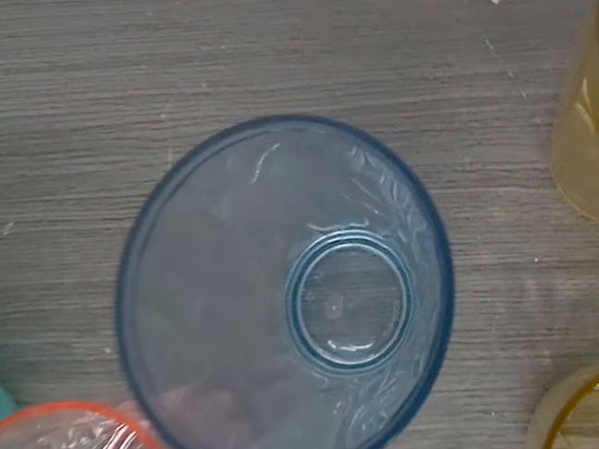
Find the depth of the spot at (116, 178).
12.7 in
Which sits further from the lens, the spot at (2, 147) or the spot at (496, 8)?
the spot at (2, 147)
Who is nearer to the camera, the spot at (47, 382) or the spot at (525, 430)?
the spot at (525, 430)
